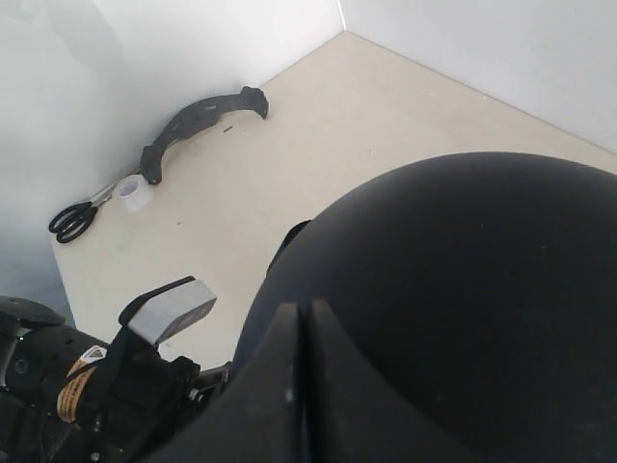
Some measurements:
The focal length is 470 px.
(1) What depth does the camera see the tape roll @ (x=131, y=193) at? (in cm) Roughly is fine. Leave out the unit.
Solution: 75
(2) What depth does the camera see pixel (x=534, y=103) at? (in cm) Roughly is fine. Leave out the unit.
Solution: 63
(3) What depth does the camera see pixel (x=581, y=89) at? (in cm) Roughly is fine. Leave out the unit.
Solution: 56
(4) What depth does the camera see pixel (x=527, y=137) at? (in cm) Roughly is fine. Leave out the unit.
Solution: 61
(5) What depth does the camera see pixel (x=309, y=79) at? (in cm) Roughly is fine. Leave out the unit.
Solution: 83
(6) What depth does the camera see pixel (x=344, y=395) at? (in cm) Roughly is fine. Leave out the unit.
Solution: 8
